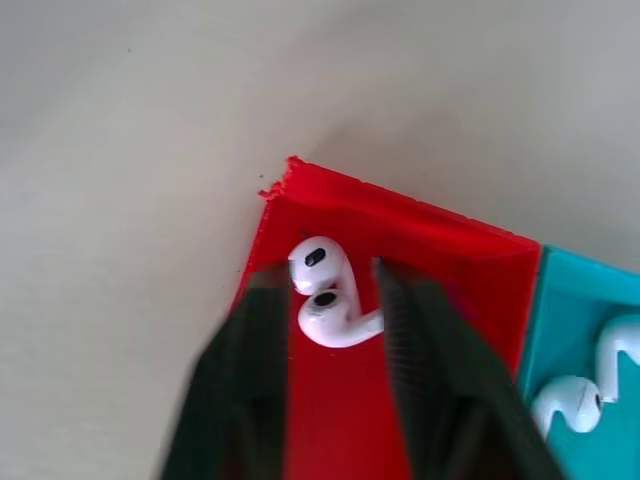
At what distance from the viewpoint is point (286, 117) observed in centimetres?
12.6

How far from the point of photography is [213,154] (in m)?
0.123

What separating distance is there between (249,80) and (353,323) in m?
0.083

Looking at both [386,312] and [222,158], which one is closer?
[386,312]

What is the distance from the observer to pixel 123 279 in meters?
0.117

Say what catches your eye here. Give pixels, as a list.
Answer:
- shallow red tray (419, 249)

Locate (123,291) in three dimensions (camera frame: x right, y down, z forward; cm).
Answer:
(-5.6, 1.6, 11.6)

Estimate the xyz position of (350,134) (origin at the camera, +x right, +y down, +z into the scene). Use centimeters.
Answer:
(1.2, -3.4, 12.7)

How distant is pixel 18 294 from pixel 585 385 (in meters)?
0.177

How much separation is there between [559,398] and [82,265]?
0.510ft

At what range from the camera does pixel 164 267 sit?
4.65 inches

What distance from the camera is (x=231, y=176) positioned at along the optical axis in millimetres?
122

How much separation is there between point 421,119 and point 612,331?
0.314 ft

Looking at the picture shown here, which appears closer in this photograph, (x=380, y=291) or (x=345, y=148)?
(x=380, y=291)

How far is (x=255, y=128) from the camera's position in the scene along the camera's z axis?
125 millimetres

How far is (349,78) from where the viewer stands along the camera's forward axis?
0.427 feet

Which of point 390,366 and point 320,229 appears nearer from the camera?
point 390,366

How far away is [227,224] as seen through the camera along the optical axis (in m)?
0.120
